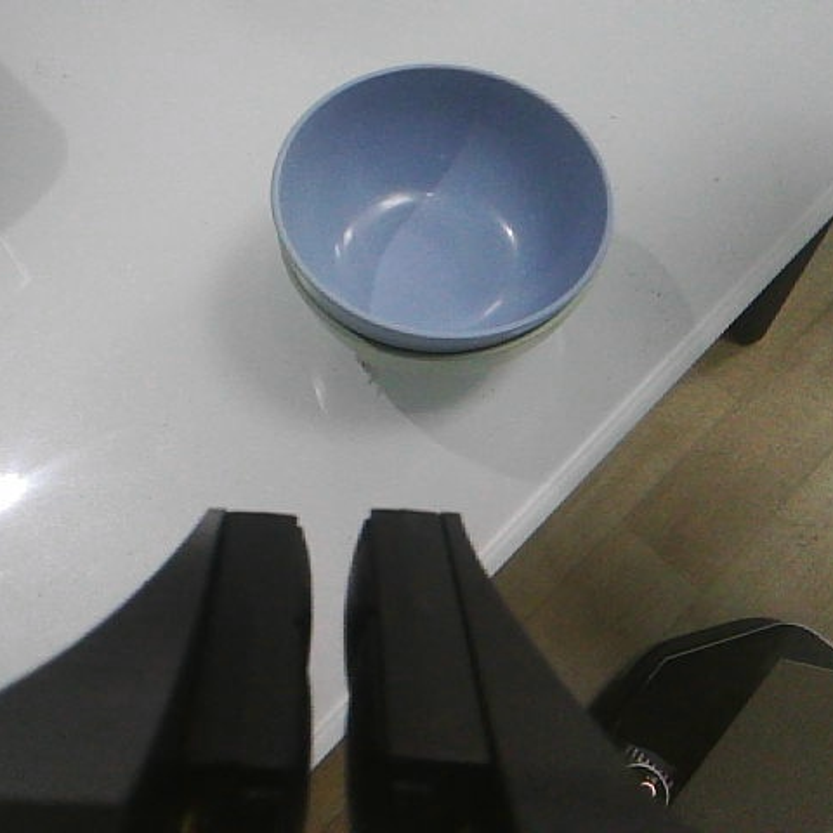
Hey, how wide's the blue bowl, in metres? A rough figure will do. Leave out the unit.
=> 0.13
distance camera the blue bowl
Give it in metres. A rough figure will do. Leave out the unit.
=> 0.40
